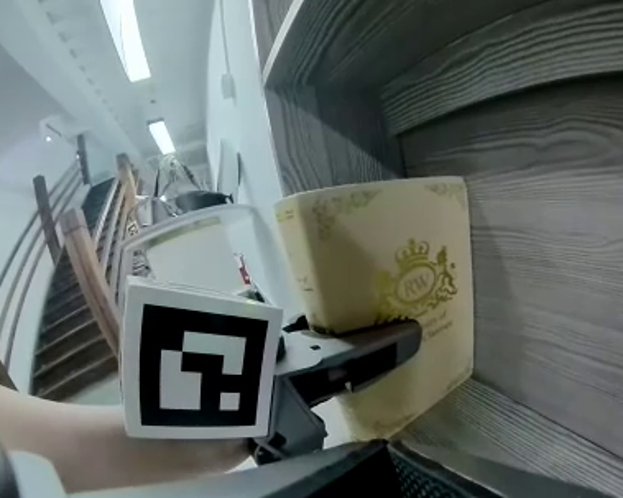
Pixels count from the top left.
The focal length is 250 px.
> Depth of the book @ x=383, y=299 from the viewer?
A. 14.0 in
B. 6.6 in
B. 6.6 in
> Depth-wise, the point at x=171, y=372 or the point at x=433, y=242: which comes first?
A. the point at x=171, y=372
B. the point at x=433, y=242
A. the point at x=171, y=372
> From this vantage point, how far off is the point at x=346, y=270?
A. 11.1 in
B. 19.7 in
C. 6.3 in
D. 3.5 in
C. 6.3 in
> The point at x=553, y=321 is how far from the camera?
A. 1.1 in
B. 0.5 in
C. 5.0 in
D. 2.3 in
C. 5.0 in
> From this vantage point, how far off is the point at x=438, y=143?
A. 8.3 in
B. 4.3 in
C. 15.9 in
A. 8.3 in
> How far off is the point at x=469, y=91 from whoever took this picture?
A. 6.1 in
B. 2.8 in
C. 1.3 in
A. 6.1 in
> Does the point at x=469, y=179 lie beyond 6 in of the camera?
A. Yes
B. No
A. Yes
